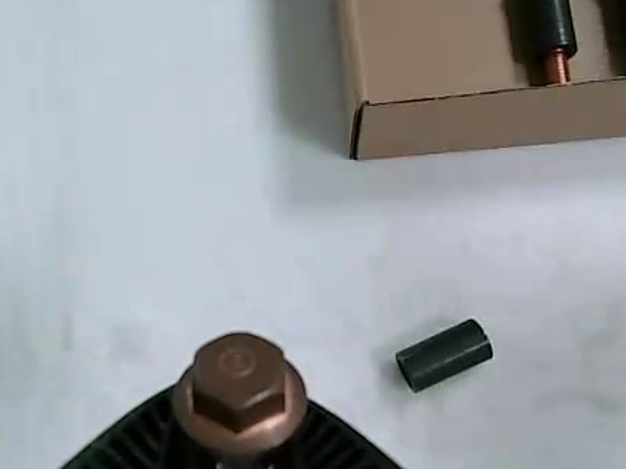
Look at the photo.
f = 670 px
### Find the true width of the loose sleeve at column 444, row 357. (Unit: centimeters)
1.7 cm.

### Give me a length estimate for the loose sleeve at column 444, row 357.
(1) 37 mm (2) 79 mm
1

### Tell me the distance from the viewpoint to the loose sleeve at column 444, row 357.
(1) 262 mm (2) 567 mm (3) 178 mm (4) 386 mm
1

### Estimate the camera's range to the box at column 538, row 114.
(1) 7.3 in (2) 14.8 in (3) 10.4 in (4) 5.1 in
3

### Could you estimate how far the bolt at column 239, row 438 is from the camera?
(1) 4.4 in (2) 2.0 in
1

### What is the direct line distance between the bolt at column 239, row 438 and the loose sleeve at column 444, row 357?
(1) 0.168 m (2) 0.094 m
1

